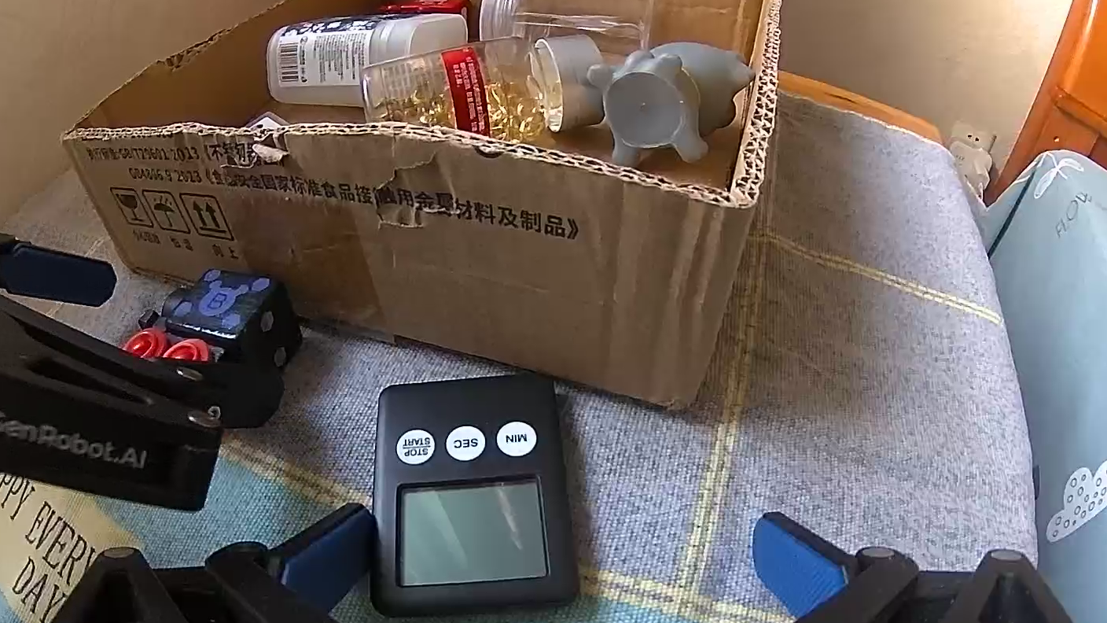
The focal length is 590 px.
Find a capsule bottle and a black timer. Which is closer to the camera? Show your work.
Capsule bottle: at (460, 92), depth ≈ 19.0 cm
Black timer: at (468, 493), depth ≈ 14.9 cm
Comparison: 14.9 < 19.0
Closer to the camera: black timer
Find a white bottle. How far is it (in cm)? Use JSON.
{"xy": [349, 56], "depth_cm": 21.7}
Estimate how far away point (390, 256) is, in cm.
15.1
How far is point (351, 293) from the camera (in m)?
0.169
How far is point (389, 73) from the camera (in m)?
0.218
